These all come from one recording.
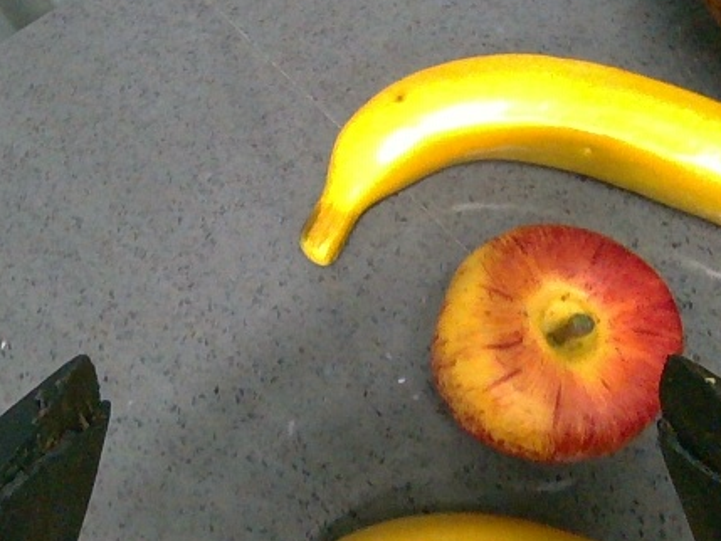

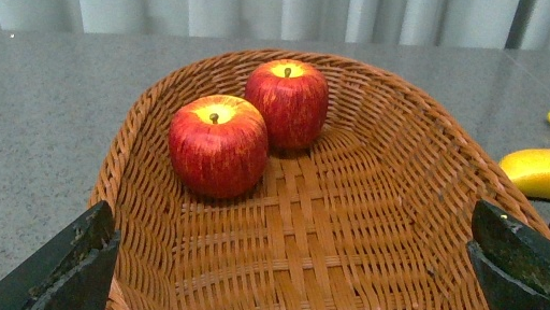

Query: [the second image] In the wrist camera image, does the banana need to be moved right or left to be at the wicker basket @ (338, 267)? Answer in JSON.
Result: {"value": "left"}
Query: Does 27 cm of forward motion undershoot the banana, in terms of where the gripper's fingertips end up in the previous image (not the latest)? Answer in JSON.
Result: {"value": false}
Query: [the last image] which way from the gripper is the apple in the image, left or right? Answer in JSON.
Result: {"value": "left"}
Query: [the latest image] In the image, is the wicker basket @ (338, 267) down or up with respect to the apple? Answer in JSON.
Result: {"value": "down"}
